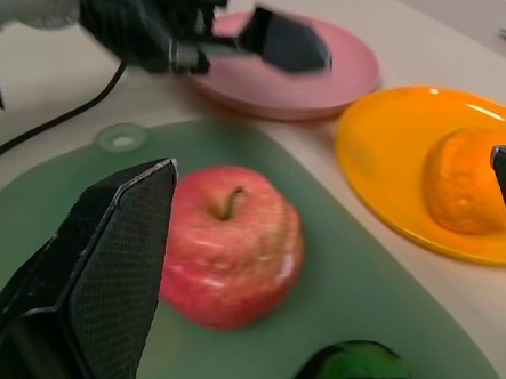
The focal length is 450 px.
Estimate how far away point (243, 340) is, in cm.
23.3
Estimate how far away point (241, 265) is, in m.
0.203
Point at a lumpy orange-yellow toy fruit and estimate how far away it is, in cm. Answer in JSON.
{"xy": [463, 195], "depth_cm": 28.7}
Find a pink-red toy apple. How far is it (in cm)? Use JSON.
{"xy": [234, 252], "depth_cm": 20.2}
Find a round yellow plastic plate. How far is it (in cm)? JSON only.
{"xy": [390, 129], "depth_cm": 38.5}
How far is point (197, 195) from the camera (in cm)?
22.2
